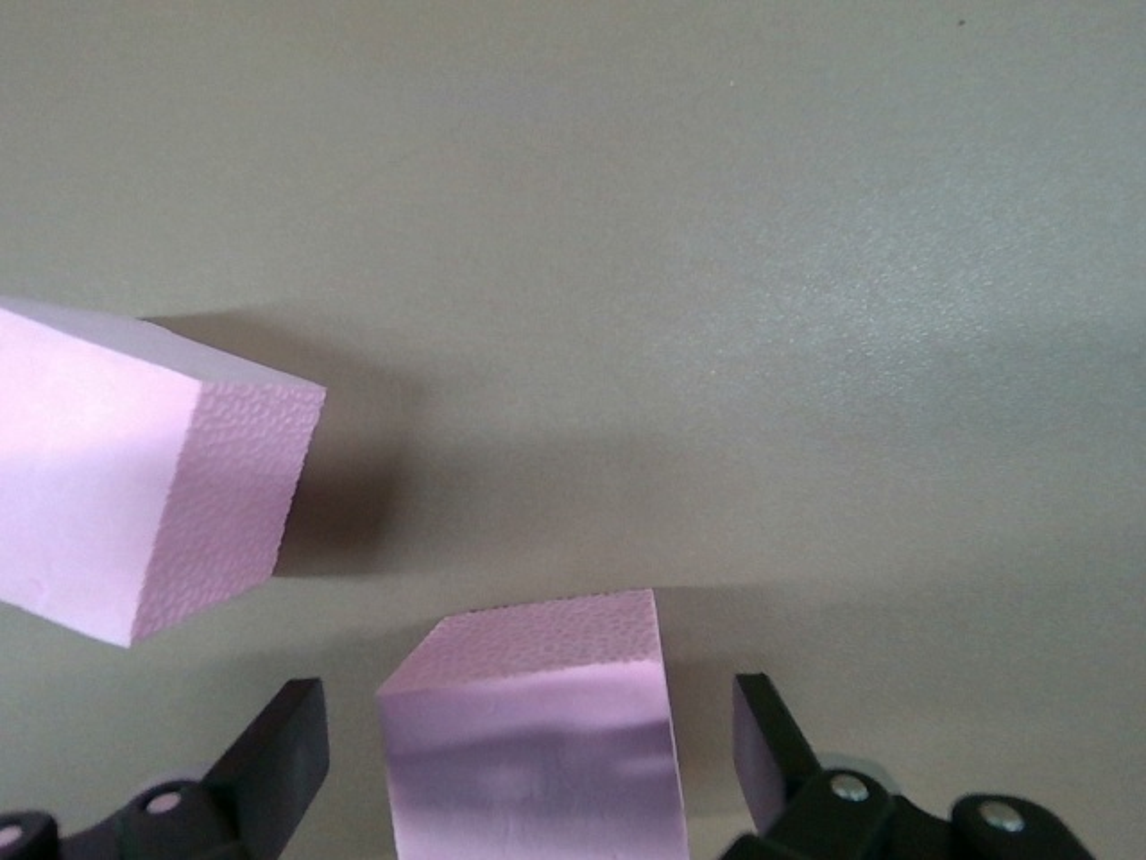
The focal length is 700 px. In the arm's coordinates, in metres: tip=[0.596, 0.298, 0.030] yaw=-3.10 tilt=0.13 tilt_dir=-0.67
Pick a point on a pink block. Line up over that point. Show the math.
Pink block: pixel (534, 735)
Spot straight below the gripper: (531, 685)
Offset right in the picture: about 0.004 m
Offset up in the picture: about -0.002 m
Picture right, in the arm's axes = (cos(yaw), sin(yaw)) = (cos(-3.10), sin(-3.10)) = (-0.999, -0.042)
Picture up, in the arm's axes = (-sin(yaw), cos(yaw)) = (0.042, -0.999)
Move = offset right * picture right + offset up * picture up = 0.004 * (-0.999, -0.042) + (-0.002) * (0.042, -0.999) = (-0.004, 0.002) m
New position = tip + move = (0.596, 0.298) + (-0.004, 0.002) = (0.592, 0.300) m
Length of the move = sqrt((-0.004)^2 + 0.002^2) = 0.004 m
Lined up before moving (within 0.02 m)? 0.004 < 0.02, so yes
